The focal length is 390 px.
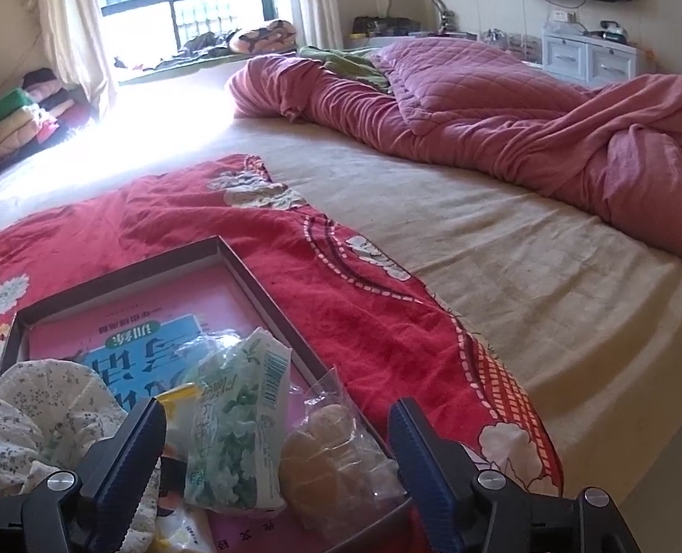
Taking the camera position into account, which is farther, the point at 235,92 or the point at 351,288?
the point at 235,92

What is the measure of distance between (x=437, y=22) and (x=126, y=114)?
104.62 inches

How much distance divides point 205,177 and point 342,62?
1.872ft

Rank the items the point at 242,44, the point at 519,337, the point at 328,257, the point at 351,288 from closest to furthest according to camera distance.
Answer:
1. the point at 519,337
2. the point at 351,288
3. the point at 328,257
4. the point at 242,44

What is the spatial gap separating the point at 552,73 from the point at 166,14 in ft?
10.19

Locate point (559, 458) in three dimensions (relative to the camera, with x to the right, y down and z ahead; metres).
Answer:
(0.135, 0.103, 0.186)

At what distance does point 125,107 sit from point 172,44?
1.05 m

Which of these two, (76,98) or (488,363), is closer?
(488,363)

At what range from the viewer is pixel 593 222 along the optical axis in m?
0.42

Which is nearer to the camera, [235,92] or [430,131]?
[430,131]

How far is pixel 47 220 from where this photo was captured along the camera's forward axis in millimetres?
540

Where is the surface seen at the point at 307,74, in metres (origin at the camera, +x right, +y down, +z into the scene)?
(-0.068, -0.517, 0.889)

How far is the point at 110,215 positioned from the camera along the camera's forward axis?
0.52m

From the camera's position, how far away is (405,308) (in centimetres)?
29.0

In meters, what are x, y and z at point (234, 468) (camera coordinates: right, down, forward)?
(-0.038, 0.072, 0.128)

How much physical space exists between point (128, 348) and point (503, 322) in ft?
0.98

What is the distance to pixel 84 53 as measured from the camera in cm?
183.1

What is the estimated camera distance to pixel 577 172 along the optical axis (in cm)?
45.2

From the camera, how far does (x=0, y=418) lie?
0.337 feet

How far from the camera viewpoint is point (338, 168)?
62.0 centimetres

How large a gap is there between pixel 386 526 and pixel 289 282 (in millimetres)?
227

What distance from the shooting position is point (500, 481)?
0.07 meters

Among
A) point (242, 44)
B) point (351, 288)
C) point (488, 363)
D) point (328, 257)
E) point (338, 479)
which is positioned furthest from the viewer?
point (242, 44)
